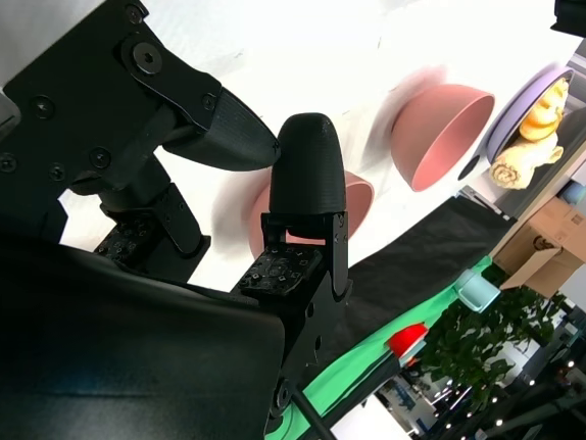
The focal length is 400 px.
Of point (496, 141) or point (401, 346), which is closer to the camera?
point (496, 141)

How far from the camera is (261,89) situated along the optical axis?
10.27 inches

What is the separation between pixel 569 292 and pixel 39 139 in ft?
8.518

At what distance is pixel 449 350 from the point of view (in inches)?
151.32

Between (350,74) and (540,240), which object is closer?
(350,74)

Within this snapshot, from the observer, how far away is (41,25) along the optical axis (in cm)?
15.4

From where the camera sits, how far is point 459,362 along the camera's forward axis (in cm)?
380.5

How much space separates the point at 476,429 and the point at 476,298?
487.7 centimetres

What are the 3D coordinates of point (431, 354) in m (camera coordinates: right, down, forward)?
(1.359, 1.326, 3.927)

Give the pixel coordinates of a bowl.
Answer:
(442, 132)

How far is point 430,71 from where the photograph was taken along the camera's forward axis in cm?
40.1

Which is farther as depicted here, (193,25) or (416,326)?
(416,326)

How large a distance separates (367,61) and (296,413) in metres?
0.724

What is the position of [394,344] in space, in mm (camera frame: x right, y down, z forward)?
(241, 296, 952)

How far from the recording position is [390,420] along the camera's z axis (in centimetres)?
204.8

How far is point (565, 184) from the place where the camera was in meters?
1.704

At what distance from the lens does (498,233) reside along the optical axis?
102.1 cm
